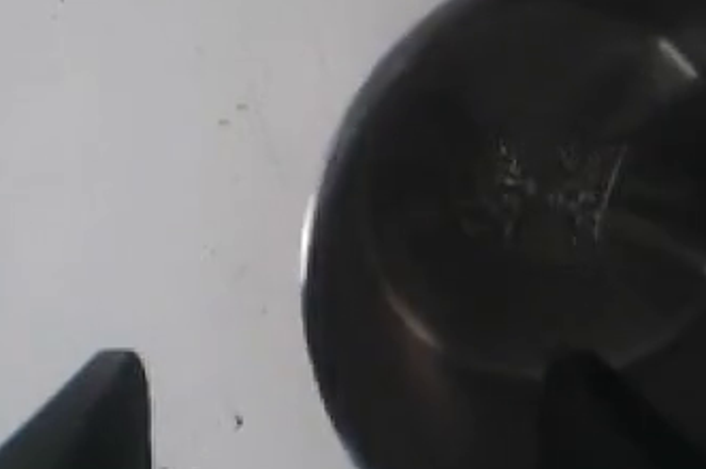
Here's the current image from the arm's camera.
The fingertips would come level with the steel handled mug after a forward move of 78 millimetres.
